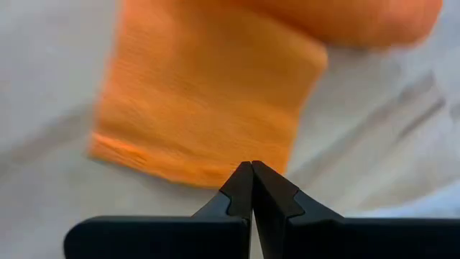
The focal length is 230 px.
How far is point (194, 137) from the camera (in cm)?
10.4
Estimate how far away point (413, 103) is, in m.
0.16
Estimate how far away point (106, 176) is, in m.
0.11
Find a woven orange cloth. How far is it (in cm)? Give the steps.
Location: (216, 70)
Edges: (109, 68), (298, 116)
Apparent span = √((298 − 109)² + (116 − 68)²) = 195 px
True span ≈ 9.5 cm
Distance = focal length × true span ÷ apparent span = 230 × 9.5 ÷ 195 = 11.2 cm
